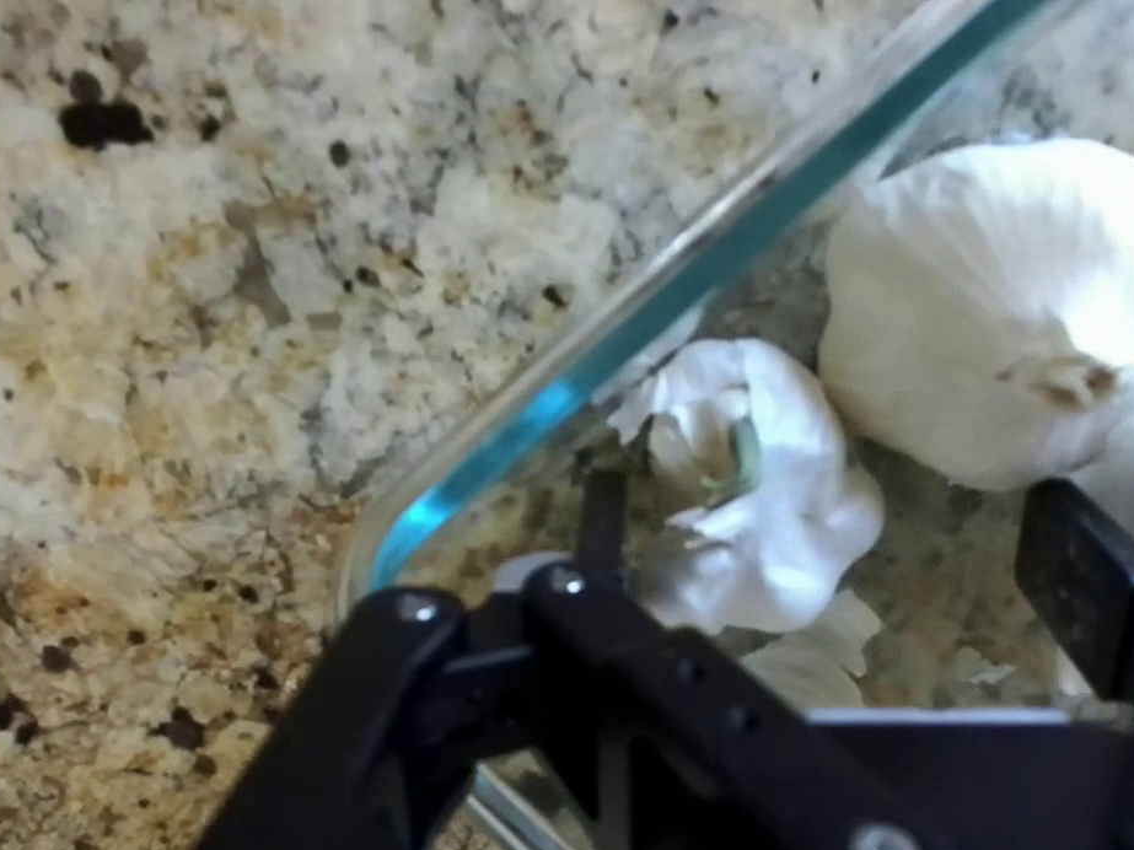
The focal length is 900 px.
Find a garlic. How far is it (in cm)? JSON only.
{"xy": [1020, 327], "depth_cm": 13.2}
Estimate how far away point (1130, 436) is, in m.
0.15
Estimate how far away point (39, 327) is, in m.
0.19
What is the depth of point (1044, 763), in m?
0.09
